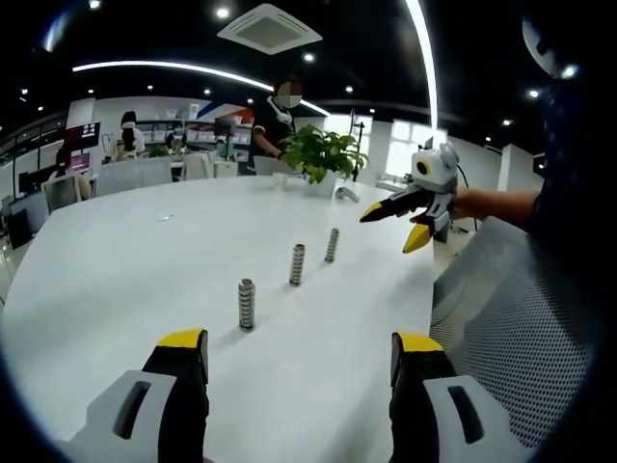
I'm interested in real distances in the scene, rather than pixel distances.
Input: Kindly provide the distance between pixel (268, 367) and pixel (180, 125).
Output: 515.9 centimetres
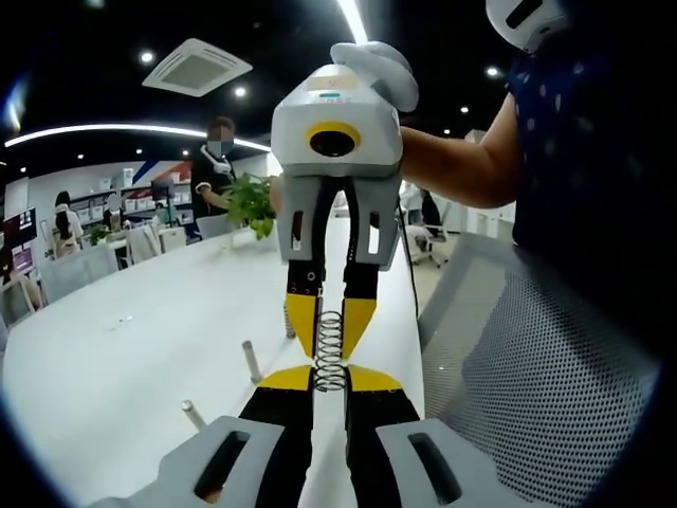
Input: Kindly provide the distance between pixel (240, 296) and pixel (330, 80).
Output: 46.3 centimetres
